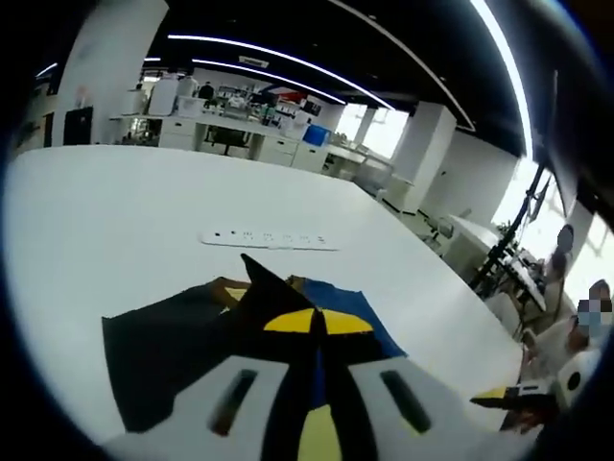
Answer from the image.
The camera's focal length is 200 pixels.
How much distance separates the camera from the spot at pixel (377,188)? 247.2 centimetres
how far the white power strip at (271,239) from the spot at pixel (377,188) 230.3 centimetres
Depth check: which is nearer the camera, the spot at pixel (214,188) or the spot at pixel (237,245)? the spot at pixel (237,245)
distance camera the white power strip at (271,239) 40.4 centimetres
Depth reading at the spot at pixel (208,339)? 18.1 centimetres
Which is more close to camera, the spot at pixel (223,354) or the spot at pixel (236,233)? the spot at pixel (223,354)
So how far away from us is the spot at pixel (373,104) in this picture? 556.3 centimetres
